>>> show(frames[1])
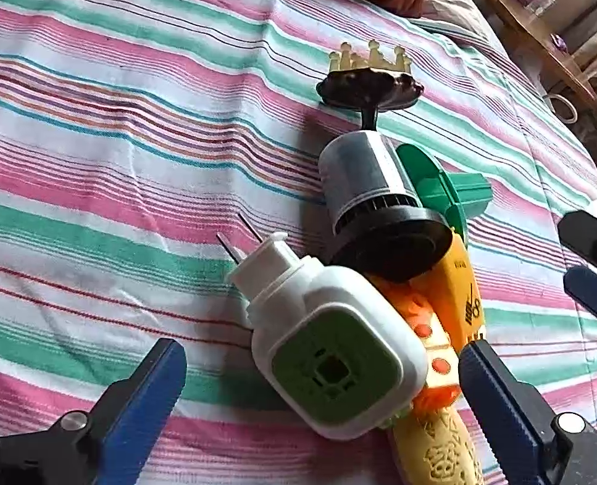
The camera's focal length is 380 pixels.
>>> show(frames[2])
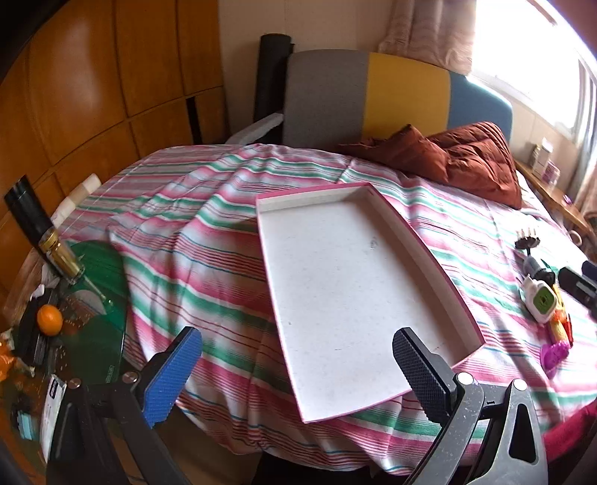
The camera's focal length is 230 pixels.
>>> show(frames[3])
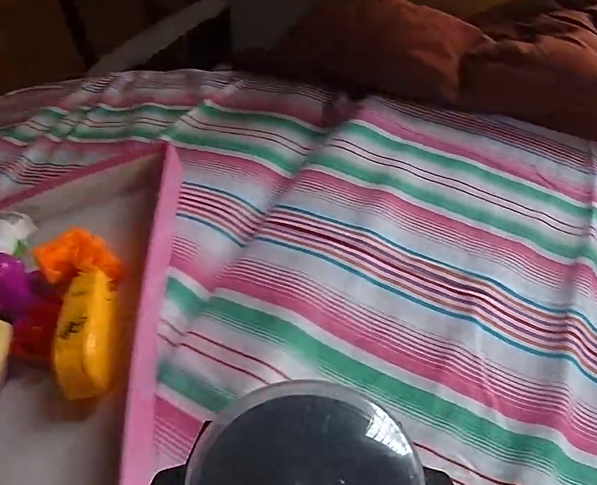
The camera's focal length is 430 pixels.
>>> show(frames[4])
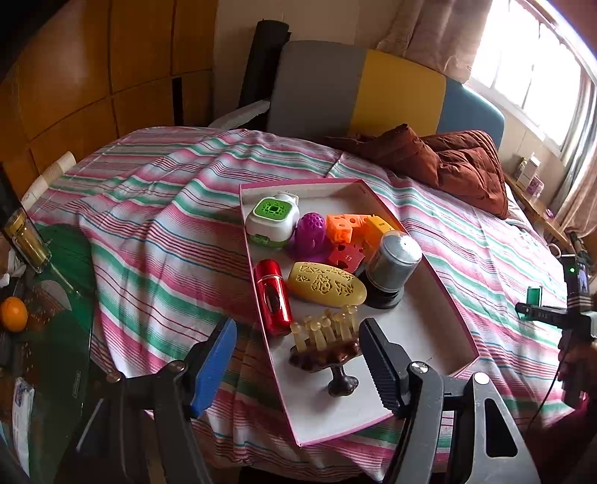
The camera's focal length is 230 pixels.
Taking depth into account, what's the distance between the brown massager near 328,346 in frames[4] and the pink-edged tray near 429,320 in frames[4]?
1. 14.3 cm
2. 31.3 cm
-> 1.
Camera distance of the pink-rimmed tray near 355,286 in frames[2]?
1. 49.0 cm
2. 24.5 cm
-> 2.
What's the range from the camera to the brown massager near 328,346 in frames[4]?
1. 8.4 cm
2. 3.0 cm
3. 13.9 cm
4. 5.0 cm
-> 3.
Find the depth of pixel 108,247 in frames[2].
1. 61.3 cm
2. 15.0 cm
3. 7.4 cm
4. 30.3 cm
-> 4.
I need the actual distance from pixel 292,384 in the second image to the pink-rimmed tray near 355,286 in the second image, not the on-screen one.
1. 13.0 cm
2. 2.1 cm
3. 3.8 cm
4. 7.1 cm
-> 1.
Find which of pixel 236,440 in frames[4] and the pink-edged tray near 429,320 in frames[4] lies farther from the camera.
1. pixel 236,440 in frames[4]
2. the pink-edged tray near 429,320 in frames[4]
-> 2.
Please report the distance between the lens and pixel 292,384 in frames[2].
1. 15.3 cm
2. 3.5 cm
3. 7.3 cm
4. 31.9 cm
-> 1.
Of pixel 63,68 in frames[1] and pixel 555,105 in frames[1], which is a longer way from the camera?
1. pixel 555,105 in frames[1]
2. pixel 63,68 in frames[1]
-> 1.
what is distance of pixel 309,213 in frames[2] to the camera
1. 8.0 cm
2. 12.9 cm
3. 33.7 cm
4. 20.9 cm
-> 3.
